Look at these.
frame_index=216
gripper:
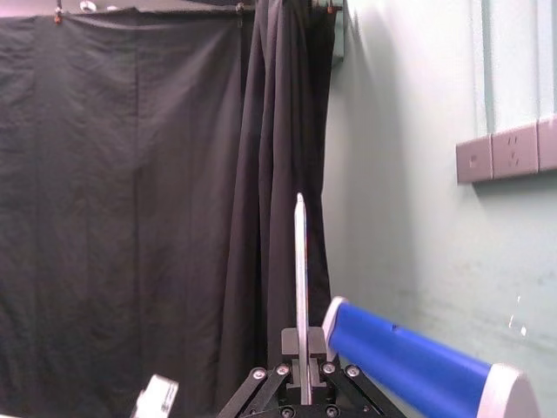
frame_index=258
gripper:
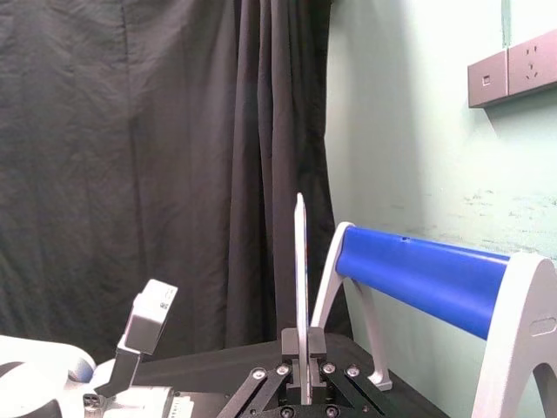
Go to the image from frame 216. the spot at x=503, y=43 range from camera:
66.5 cm
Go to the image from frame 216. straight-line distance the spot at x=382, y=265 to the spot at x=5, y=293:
127.3 cm
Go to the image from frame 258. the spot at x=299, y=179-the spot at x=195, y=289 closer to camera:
The spot at x=299, y=179
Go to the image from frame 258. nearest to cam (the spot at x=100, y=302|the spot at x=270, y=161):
The spot at x=270, y=161
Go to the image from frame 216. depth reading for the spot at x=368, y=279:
111.1 cm
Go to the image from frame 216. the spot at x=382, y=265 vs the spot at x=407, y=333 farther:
The spot at x=382, y=265
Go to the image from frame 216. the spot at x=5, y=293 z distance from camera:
117.0 cm
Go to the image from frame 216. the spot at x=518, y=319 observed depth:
63.8 cm
